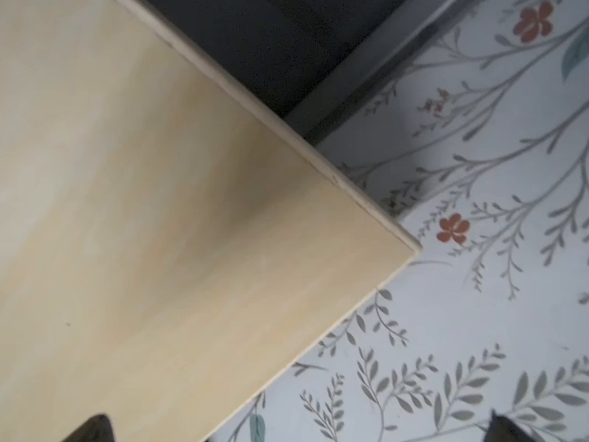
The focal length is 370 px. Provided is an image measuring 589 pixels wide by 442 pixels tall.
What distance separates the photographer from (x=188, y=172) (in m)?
0.116

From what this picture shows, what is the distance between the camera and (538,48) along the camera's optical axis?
163 mm

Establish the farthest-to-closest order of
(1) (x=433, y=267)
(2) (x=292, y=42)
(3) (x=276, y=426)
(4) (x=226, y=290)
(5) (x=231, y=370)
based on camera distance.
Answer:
1. (3) (x=276, y=426)
2. (2) (x=292, y=42)
3. (1) (x=433, y=267)
4. (5) (x=231, y=370)
5. (4) (x=226, y=290)

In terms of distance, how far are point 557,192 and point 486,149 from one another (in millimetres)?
34

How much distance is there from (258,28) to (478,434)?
21.2 centimetres

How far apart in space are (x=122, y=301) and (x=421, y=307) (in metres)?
0.137

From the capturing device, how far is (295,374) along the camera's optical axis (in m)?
0.233

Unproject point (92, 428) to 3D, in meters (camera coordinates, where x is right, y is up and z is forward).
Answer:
(-0.048, -0.046, 0.089)

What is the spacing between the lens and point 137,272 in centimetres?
13.1

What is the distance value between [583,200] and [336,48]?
0.148m

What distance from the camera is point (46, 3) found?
3.57 inches

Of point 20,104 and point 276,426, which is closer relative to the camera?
point 20,104

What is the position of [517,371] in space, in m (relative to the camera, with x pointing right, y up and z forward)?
(0.098, -0.061, 0.160)

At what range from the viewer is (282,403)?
237 mm

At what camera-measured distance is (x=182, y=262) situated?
0.429 ft

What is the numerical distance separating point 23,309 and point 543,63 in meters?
0.226

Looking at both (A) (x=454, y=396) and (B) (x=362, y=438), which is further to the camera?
(B) (x=362, y=438)

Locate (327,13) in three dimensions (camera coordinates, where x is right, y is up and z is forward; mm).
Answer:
(18, 104, 201)

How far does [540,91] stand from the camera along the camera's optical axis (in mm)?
162

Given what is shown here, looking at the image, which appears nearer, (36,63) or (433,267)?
(36,63)

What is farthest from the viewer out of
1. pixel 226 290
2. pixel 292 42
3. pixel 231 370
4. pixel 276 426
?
pixel 276 426

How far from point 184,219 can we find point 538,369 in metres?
0.155

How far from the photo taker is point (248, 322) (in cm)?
15.2
